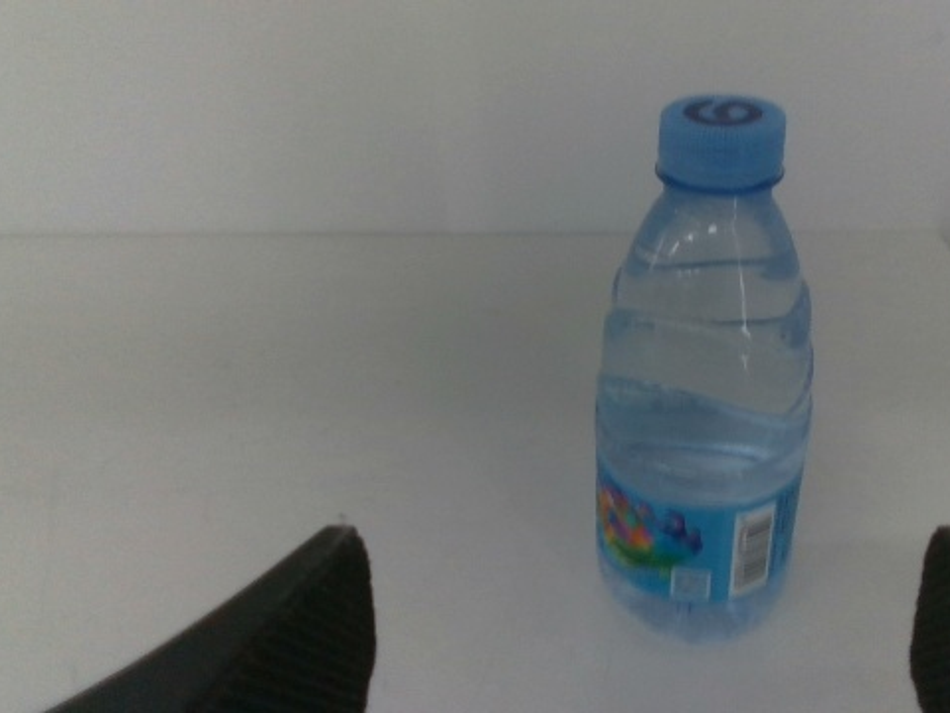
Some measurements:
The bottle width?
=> 2.5 in
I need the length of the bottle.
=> 6.7 in
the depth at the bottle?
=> 9.8 in
